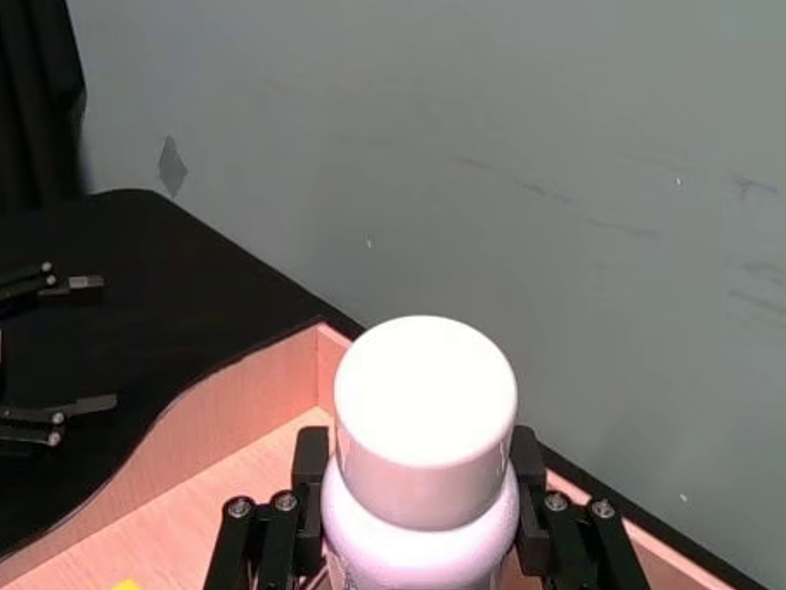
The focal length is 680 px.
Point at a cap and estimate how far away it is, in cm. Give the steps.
Location: (425, 407)
Edge pixels: (411, 528), (434, 316)
Size in the image = √((434 - 411)² + (528 - 316)²) = 213 px
Real size ≈ 4.0 cm
Depth = focal length · real size / size in the image = 680 · 4.0 / 213 = 12.8 cm
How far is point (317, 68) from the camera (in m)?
0.559
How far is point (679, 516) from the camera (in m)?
0.429
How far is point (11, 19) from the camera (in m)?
0.844
